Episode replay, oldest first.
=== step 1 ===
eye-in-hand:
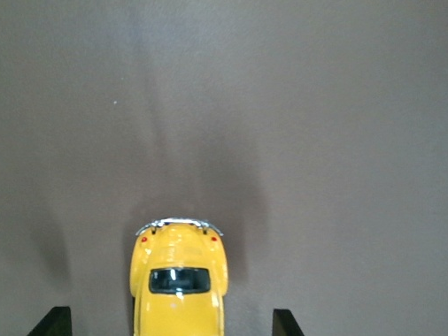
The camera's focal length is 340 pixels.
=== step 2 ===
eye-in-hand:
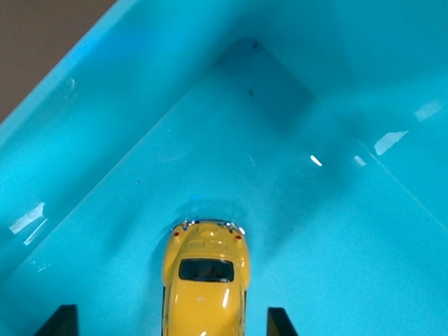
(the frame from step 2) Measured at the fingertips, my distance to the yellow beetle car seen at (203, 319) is 0.6 inches.
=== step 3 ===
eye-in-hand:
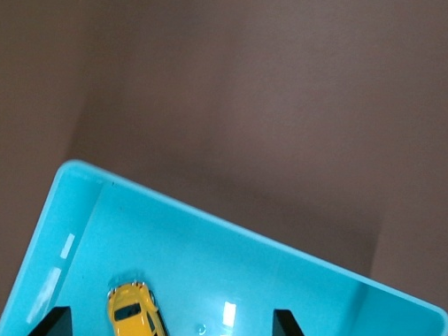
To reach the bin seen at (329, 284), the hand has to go right.
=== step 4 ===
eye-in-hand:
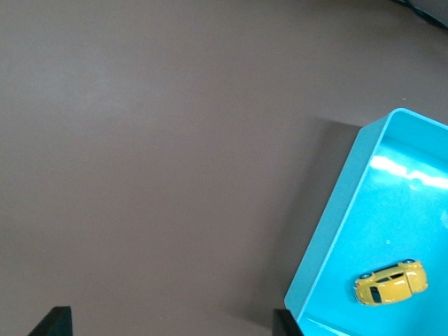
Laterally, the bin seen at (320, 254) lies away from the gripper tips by 7.0 inches right.
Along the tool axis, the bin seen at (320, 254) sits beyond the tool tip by 11.3 inches.
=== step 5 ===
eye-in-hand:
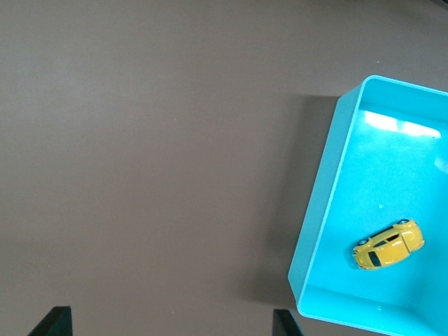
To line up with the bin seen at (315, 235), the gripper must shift right.
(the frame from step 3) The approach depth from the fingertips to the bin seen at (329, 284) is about 7.5 inches.
